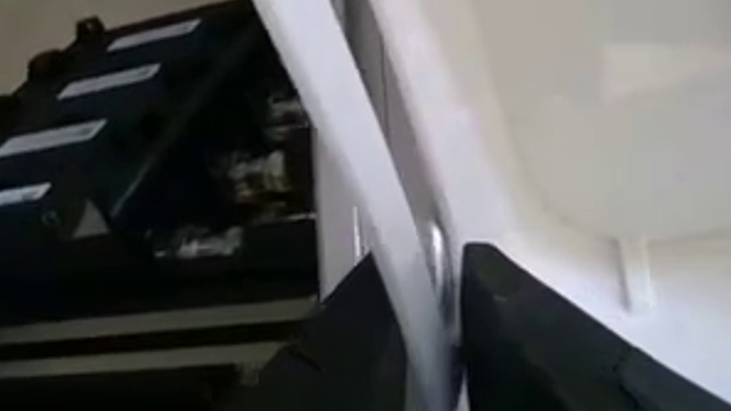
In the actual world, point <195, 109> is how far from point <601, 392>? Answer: approximately 221 mm
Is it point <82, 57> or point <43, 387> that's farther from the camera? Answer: point <82, 57>
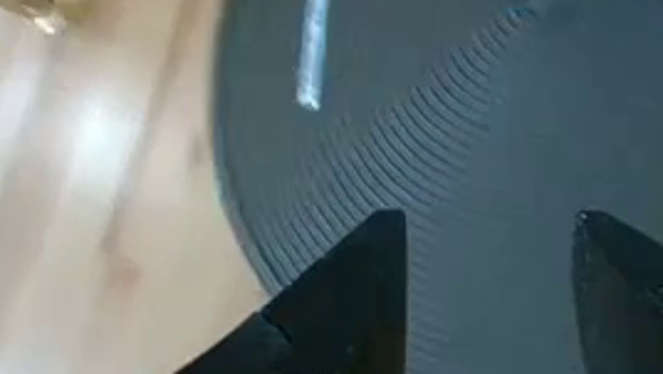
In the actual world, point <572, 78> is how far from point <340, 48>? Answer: approximately 126 mm
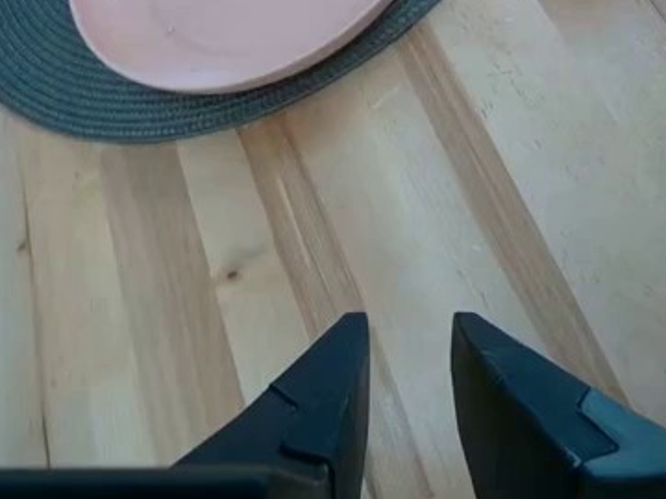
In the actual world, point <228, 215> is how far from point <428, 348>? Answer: approximately 105 mm
